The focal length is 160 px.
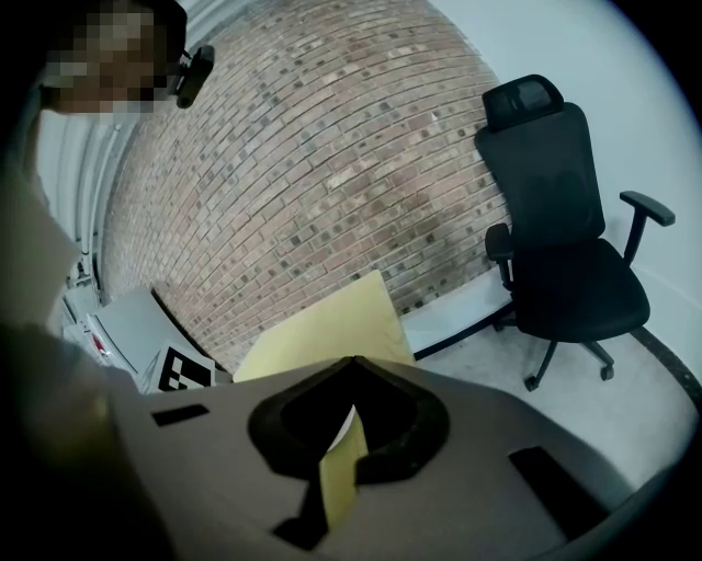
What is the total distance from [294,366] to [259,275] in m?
0.61

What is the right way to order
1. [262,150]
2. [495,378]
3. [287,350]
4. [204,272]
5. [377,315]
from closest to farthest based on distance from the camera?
[377,315] → [287,350] → [262,150] → [495,378] → [204,272]

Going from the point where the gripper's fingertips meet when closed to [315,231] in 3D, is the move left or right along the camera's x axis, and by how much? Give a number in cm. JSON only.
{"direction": "left", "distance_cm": 17.0}

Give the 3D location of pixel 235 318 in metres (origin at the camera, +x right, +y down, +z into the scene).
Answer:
(-0.778, 0.286, 0.914)

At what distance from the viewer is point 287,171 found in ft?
1.98

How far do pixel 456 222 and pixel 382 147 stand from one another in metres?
0.47

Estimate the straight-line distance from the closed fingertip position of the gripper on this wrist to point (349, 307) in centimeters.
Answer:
35.3

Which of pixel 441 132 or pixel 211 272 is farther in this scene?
pixel 211 272

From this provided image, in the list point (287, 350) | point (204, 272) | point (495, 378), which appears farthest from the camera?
point (204, 272)

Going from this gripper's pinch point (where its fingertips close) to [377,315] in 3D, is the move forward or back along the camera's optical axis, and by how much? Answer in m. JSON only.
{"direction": "forward", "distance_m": 0.245}

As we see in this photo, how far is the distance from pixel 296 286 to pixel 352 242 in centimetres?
36.6

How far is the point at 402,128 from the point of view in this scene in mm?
530

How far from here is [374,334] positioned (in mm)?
305

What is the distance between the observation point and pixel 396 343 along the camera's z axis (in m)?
0.26

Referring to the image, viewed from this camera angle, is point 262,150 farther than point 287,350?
Yes

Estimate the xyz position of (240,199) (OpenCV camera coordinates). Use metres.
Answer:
(-0.536, -0.349, 0.643)

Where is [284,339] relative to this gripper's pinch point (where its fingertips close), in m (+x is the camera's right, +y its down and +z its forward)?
(-0.229, 0.165, 0.400)

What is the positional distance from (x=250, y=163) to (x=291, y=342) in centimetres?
76.1

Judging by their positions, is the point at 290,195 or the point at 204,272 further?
the point at 204,272

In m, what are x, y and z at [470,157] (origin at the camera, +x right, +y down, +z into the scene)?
(0.511, -0.523, 0.553)

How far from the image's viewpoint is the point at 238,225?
690 millimetres

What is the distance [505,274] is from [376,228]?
22.72 inches

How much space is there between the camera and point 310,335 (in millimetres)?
436

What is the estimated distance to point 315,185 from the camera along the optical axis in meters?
0.63

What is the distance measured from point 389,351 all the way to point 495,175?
0.91 meters

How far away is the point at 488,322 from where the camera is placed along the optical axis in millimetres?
823

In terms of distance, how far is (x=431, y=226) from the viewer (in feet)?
2.26
